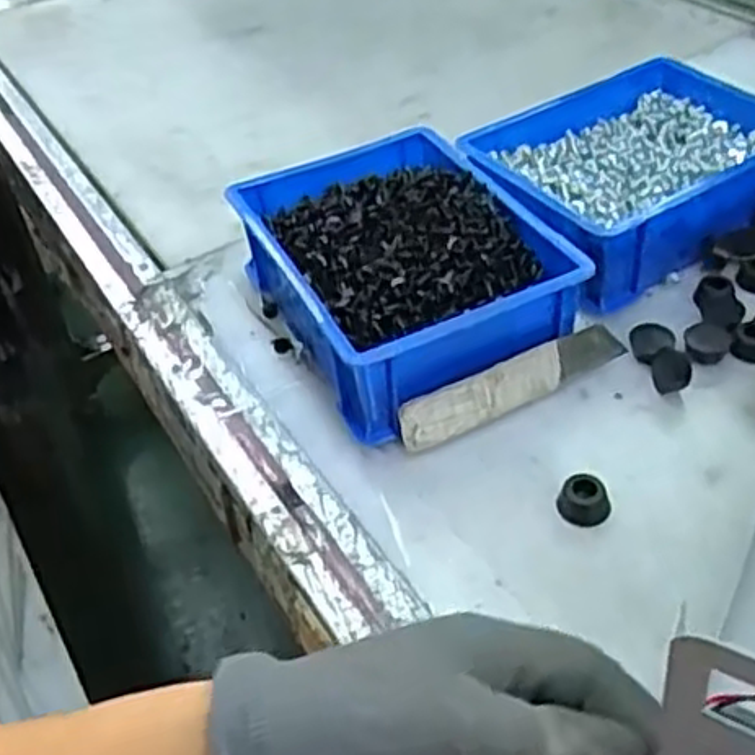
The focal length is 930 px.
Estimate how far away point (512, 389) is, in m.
0.491
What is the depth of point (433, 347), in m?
0.513
